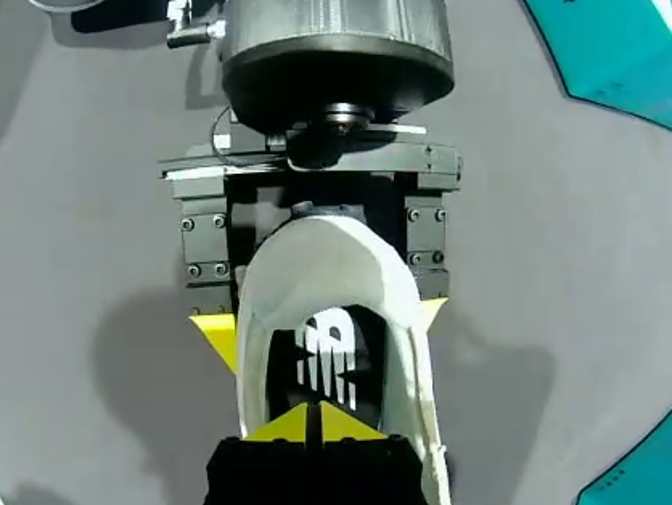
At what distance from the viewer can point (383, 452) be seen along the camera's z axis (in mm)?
78

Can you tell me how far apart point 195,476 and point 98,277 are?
0.149 m

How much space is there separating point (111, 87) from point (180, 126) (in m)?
0.072

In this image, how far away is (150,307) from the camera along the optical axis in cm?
18.3

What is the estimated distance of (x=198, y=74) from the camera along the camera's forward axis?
0.195 m

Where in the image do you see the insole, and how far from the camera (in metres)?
[325,361], 0.160 metres

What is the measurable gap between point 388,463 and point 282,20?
4.36 inches

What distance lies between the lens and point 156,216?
18.7 centimetres

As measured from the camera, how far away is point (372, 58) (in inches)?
2.70

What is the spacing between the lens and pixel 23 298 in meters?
0.166

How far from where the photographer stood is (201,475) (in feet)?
0.593

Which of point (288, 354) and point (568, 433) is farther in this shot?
point (568, 433)

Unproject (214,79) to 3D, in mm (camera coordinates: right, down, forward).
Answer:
(-78, -117, 196)

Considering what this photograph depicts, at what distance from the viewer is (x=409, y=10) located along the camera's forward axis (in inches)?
2.68

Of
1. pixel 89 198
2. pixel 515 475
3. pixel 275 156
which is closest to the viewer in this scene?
pixel 275 156

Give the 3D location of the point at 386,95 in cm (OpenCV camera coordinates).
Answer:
(1.4, -4.2, 8.4)

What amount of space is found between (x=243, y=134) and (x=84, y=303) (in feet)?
0.505

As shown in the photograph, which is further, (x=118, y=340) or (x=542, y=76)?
(x=542, y=76)
